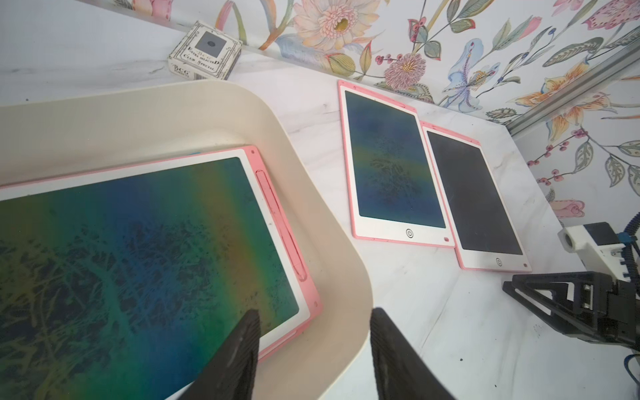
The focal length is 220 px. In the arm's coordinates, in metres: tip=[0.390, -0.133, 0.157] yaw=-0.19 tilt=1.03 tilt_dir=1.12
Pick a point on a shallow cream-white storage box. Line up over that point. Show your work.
Shallow cream-white storage box: at (63, 136)
Where the gripper would land: (257, 325)
Gap right in the image ≈ -0.172 m
Gap up in the image ≈ 0.119 m
Image right, in the arm's axes = (cos(yaw), sin(yaw)) = (cos(-0.19), sin(-0.19)) = (0.982, -0.189)
Image up, in the arm's axes = (-sin(yaw), cos(yaw)) = (0.189, 0.982)
Move = gap right · image right + gap up · image up = -0.172 · (0.982, -0.189) + 0.119 · (0.189, 0.982) = (-0.146, 0.149) m
Goal = tip + move = (0.390, -0.133) + (-0.146, 0.149) = (0.244, 0.016) m
Distance to move = √((-0.146)² + 0.149²) = 0.209 m
Lined up to begin with (within 0.02 m)? 0.209 ≥ 0.02, so no
